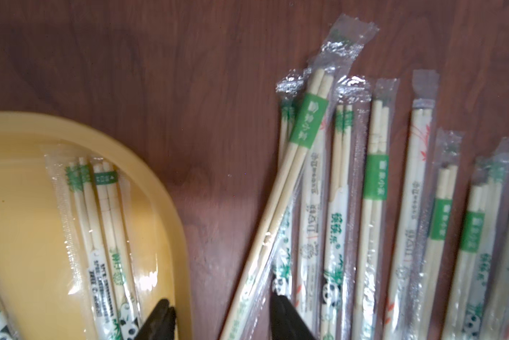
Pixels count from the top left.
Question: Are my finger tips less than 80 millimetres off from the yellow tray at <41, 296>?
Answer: no

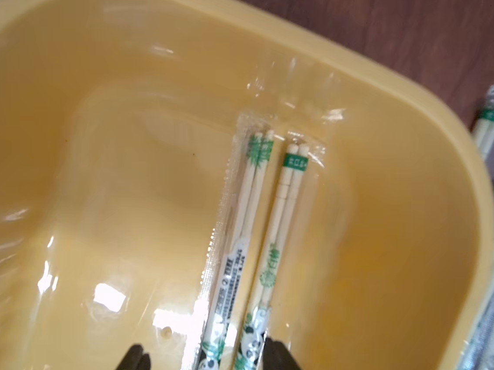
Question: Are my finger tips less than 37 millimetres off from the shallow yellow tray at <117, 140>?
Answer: no

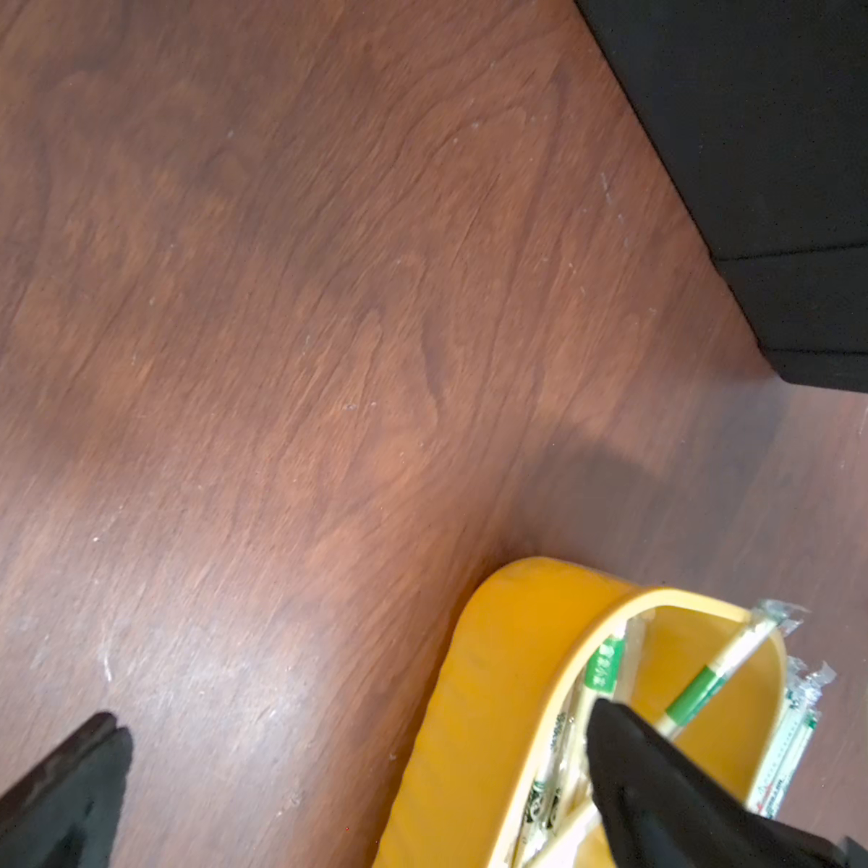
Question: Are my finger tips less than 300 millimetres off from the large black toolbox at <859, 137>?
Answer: yes

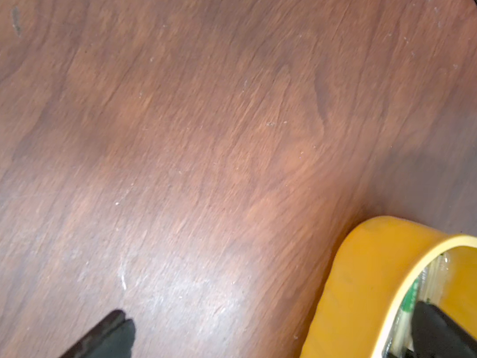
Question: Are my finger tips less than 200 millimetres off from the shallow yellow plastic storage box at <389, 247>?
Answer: yes

